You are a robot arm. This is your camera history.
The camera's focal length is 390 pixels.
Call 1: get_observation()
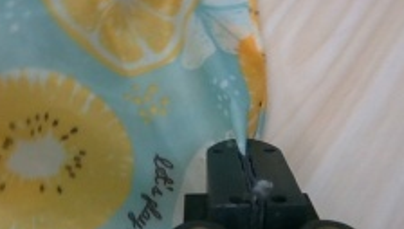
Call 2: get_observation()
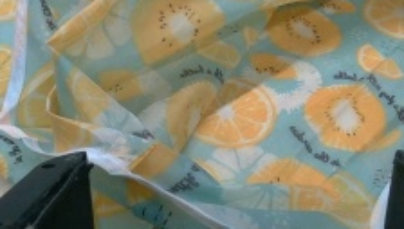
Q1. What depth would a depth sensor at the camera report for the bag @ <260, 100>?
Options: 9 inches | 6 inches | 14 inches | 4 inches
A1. 9 inches

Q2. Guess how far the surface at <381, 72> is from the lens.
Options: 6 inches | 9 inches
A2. 9 inches

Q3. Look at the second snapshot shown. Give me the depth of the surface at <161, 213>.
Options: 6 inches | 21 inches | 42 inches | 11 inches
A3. 6 inches

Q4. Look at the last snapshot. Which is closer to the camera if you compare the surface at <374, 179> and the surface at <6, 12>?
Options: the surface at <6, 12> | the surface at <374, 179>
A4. the surface at <374, 179>

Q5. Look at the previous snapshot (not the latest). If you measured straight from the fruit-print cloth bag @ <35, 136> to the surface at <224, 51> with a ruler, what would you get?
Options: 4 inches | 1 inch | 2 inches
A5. 2 inches

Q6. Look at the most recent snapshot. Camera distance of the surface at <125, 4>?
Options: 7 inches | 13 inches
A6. 7 inches

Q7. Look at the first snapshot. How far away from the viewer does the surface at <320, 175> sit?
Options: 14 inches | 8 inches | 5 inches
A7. 5 inches

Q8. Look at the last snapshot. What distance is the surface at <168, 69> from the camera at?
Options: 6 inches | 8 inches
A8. 8 inches

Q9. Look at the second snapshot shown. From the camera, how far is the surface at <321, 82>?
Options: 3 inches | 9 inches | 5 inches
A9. 9 inches

